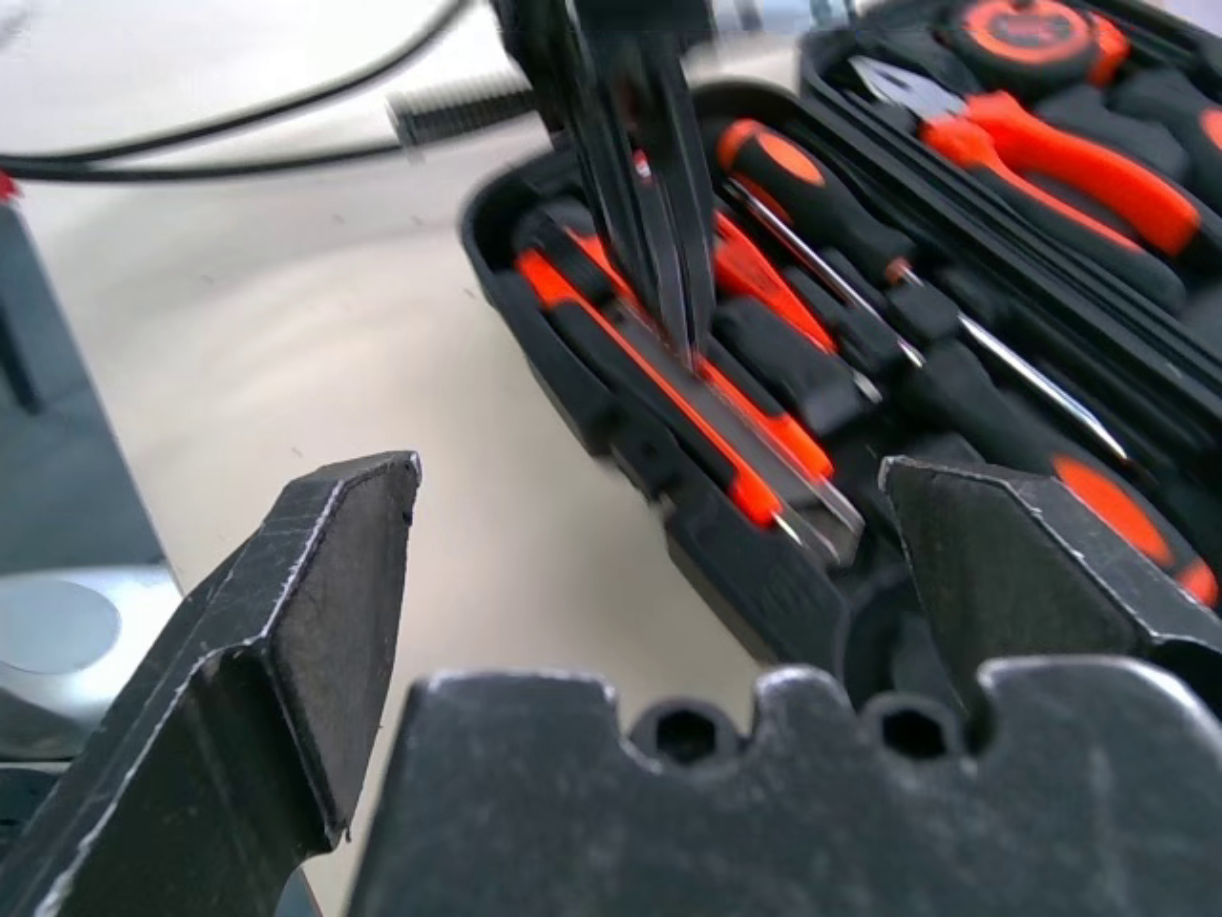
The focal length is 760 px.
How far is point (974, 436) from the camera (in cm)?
20.7
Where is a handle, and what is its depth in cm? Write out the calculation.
Position in the image: (799, 190)
Endpoints: (789, 223), (832, 172)
Size in the image = √((832 − 789)² + (223 − 172)²) = 67 px
Actual size ≈ 2.3 cm
Distance from the camera = focal length × actual size ÷ size in the image = 760 × 2.3 ÷ 67 = 26.1 cm
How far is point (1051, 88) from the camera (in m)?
0.284
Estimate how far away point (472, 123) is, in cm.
23.8
